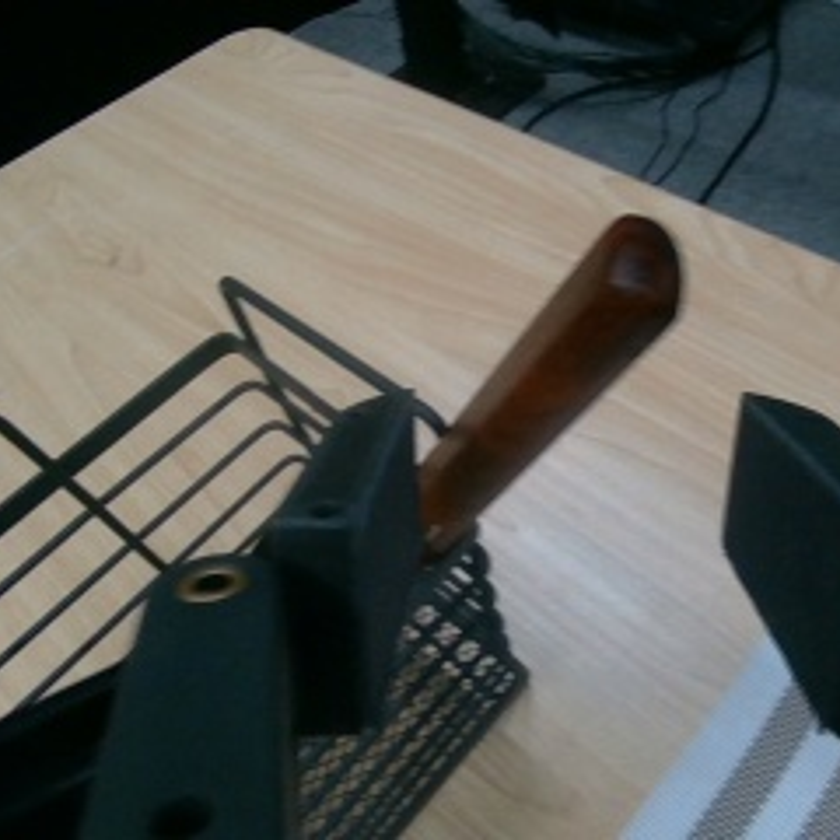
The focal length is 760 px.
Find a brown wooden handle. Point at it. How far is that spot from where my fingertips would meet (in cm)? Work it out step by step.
Where the fingertips would meet: pixel (559, 463), depth ≈ 11.2 cm
Brown wooden handle: pixel (554, 372), depth ≈ 9.5 cm
Forward = object depth − fingertip depth = 9.5 − 11.2 = -1.7 cm
Right of the fingertips ≈ -0.2 cm
Down from the fingertips ≈ -1.2 cm
Total distance = √(forward² + right² + down²) = √((-1.7)² + (-0.2)² + (-1.2)²) = 2.1 cm
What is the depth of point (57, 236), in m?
0.415
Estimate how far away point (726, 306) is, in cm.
33.2
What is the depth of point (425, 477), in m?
0.100
